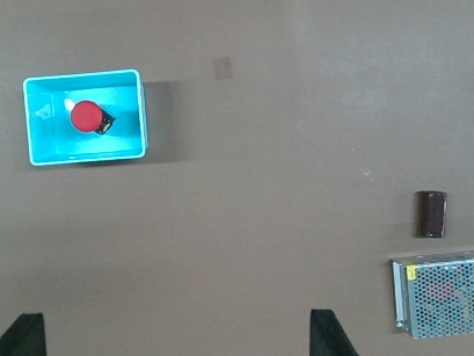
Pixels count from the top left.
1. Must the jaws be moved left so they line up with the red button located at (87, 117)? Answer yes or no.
Yes.
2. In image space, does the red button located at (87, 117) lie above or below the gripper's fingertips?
In the 2D image, the red button located at (87, 117) is above the gripper's fingertips.
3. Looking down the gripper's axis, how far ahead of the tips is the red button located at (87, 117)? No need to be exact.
The red button located at (87, 117): 15 in.
